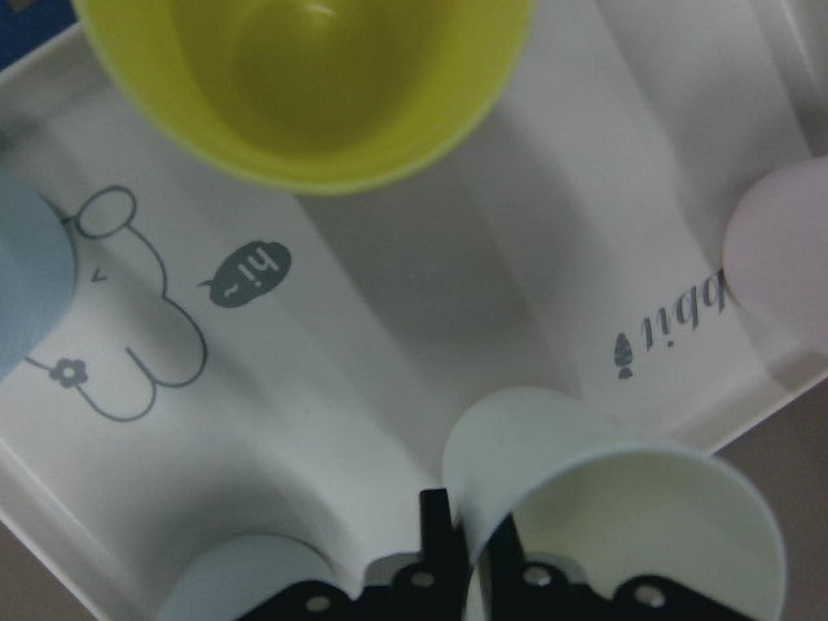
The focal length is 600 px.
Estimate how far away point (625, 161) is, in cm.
20.0
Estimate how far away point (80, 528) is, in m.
0.197
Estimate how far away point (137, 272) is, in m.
0.183
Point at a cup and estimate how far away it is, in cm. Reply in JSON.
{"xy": [300, 96], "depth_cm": 17.6}
